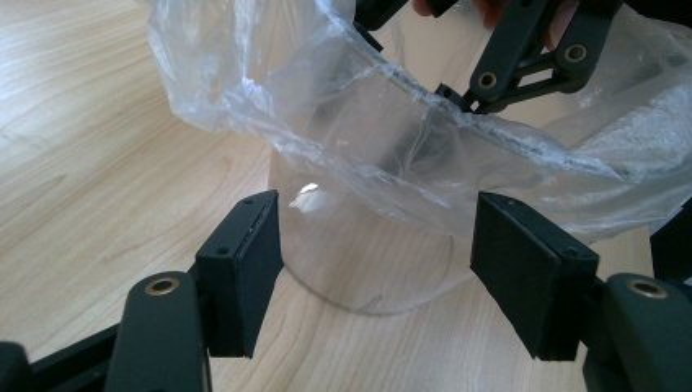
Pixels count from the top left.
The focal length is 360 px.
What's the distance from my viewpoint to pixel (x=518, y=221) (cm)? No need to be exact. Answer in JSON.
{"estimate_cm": 8}

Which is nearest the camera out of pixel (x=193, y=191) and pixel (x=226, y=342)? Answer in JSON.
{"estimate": "pixel (x=226, y=342)"}

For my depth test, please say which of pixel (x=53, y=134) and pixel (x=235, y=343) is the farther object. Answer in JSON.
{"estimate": "pixel (x=53, y=134)"}

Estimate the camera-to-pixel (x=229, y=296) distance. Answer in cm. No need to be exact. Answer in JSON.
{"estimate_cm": 7}

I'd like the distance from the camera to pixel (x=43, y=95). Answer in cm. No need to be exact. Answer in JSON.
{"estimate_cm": 23}

